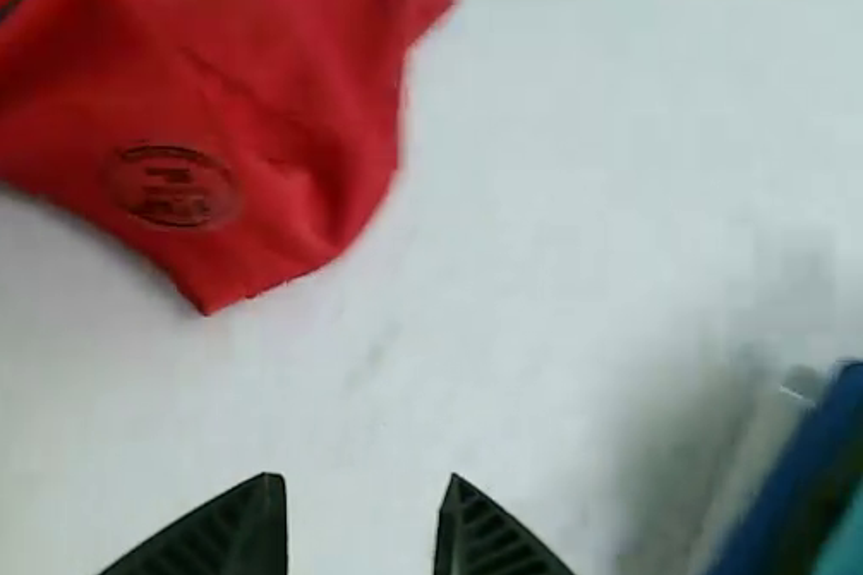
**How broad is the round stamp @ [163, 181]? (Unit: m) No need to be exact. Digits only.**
0.02

